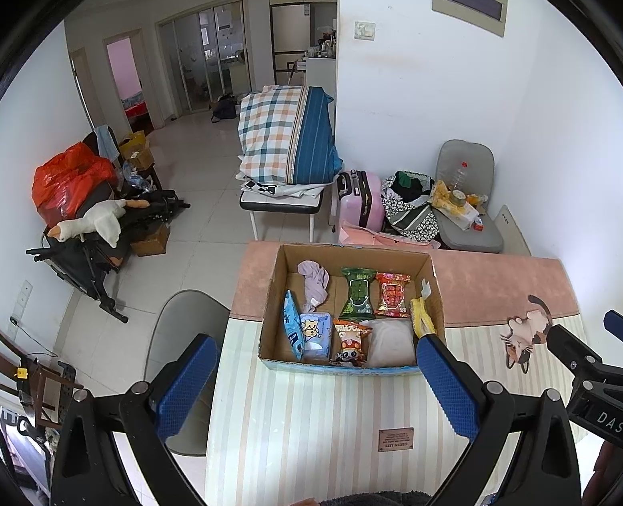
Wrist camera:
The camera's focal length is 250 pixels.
Any green snack packet in view?

Yes.

Locate a red snack packet with one point.

<392, 295>

Checking: how far is the spot at pixel <286, 387> from my camera right now? I need it in mm.

About 442 mm.

Do you see a pale blue tissue pack anywhere?

Yes.

Please tell me the depth of the spot at pixel <477, 126> as seen from the camera. I need it in mm.

About 949 mm.

